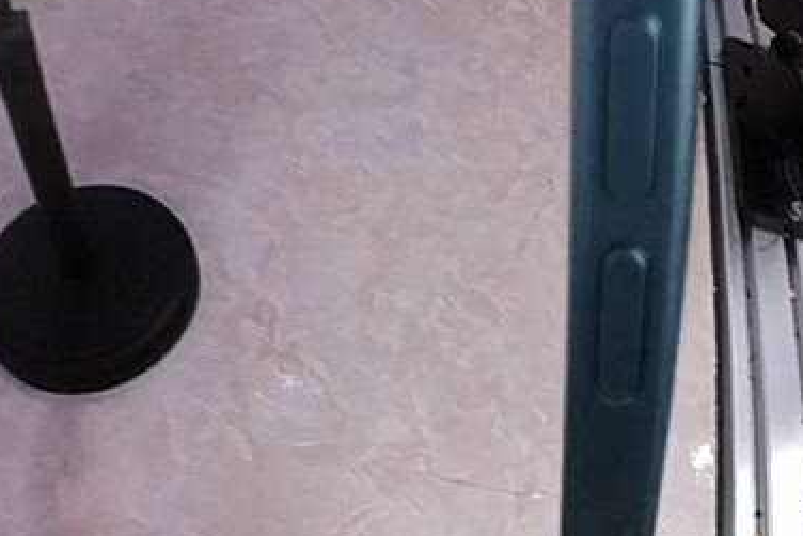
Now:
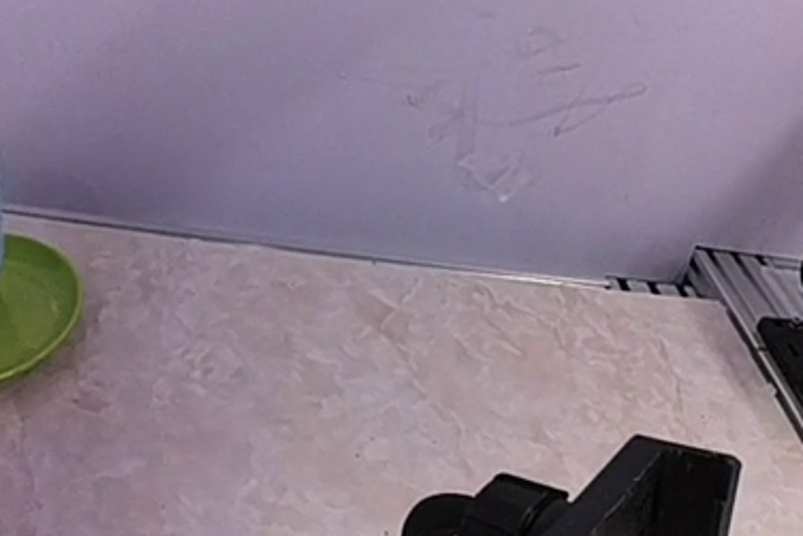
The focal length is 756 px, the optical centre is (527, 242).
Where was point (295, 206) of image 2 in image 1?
out of view
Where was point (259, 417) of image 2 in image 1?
[173, 23]
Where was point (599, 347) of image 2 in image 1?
[525, 20]
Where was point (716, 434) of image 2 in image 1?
hidden
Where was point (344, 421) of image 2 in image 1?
[240, 33]
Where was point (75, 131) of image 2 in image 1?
out of view
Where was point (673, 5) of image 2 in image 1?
out of view
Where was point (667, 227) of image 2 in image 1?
out of view
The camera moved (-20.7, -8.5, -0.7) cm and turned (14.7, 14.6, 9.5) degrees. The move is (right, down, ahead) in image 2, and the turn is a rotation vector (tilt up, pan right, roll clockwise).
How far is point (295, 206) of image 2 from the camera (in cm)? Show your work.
In image 1: out of view, so can't triangulate
Depth by eye ≈ 61.7 cm
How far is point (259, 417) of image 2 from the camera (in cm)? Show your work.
In image 1: (173, 23)
Lens distortion: too large to triangulate
Depth by eye ≈ 40.2 cm
